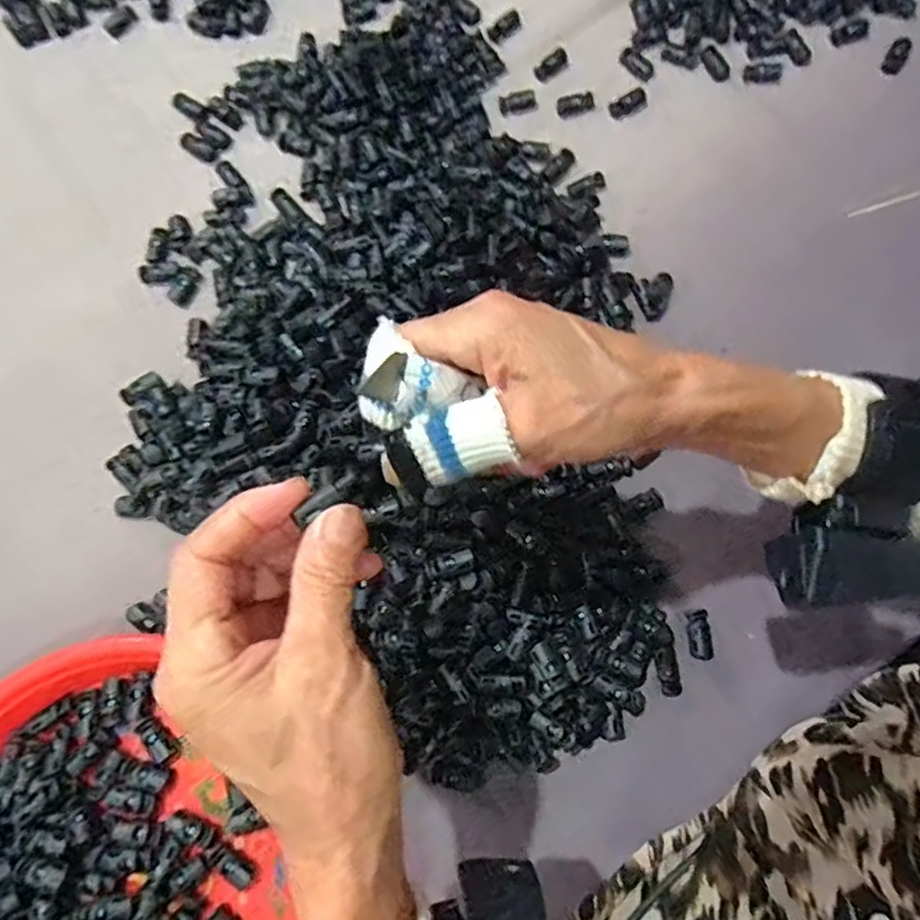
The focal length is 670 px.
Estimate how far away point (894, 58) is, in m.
0.493
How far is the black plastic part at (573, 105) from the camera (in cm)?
49.2
